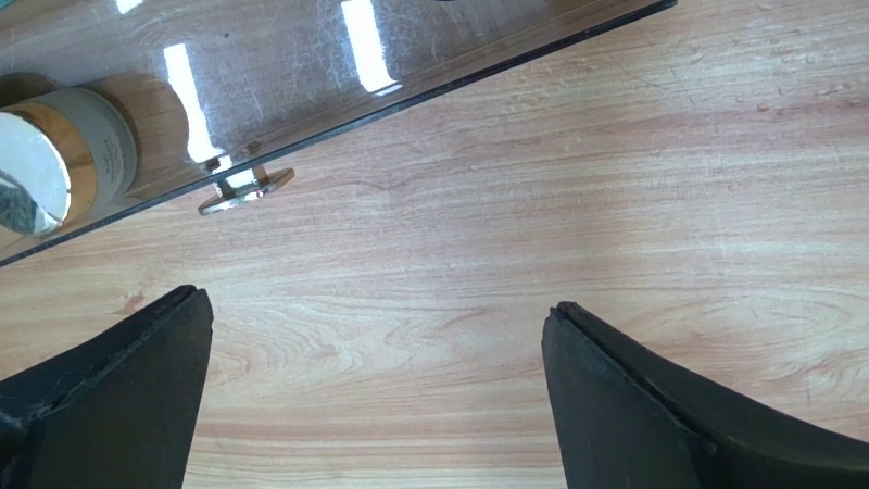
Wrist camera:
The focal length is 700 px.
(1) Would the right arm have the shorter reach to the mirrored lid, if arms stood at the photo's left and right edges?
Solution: No.
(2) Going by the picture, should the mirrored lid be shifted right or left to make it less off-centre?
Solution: Right.
